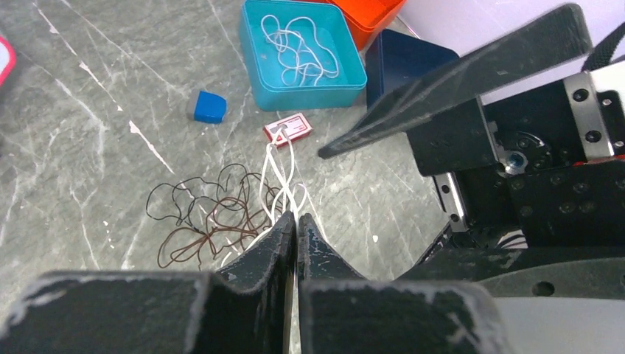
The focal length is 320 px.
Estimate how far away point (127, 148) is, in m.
0.429
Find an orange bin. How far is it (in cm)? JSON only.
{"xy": [370, 14], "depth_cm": 69.2}
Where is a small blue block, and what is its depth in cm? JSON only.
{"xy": [207, 106], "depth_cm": 46.5}
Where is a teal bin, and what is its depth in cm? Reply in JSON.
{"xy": [334, 92], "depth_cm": 52.0}
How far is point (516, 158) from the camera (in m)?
0.174
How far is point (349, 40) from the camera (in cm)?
56.6
